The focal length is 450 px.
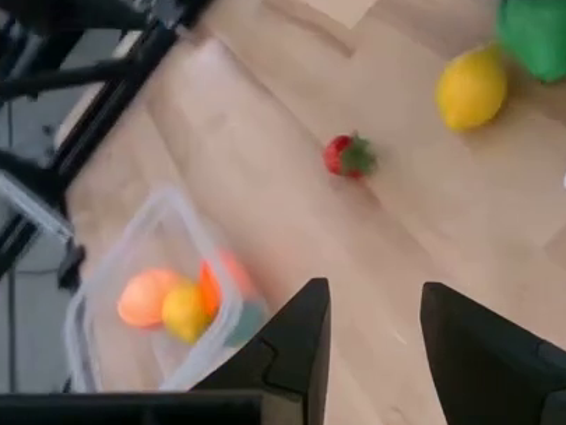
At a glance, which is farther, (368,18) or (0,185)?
(0,185)

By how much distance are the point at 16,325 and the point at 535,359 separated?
9.977ft

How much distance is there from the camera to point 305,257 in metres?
0.35

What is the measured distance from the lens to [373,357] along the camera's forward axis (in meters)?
0.28

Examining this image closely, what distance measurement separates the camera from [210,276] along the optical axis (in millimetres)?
358

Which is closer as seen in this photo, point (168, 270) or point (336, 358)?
point (336, 358)

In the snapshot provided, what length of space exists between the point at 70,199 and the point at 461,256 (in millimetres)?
610

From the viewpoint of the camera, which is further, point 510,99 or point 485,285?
point 510,99

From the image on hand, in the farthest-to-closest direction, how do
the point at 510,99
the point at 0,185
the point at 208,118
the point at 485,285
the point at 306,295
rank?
the point at 0,185
the point at 208,118
the point at 510,99
the point at 485,285
the point at 306,295

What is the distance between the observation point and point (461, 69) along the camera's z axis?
0.27 m

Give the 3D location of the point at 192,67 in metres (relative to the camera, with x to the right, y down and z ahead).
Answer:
(-0.116, -0.187, 0.603)

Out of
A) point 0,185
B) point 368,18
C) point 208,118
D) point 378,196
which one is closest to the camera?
point 378,196

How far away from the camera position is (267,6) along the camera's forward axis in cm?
53.6

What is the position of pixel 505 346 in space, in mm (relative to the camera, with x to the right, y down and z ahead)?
(36, 21, 69)

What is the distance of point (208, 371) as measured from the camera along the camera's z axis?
0.934ft

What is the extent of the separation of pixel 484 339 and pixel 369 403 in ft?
0.74

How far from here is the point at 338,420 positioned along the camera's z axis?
285 mm

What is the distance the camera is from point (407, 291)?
0.938 feet

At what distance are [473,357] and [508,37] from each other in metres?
0.26

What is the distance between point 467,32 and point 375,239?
0.562 feet

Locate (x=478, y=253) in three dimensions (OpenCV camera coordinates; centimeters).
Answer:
(11.9, 2.5, 26.4)

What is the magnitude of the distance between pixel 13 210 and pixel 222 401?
2.783ft

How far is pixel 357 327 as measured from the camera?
0.30 m
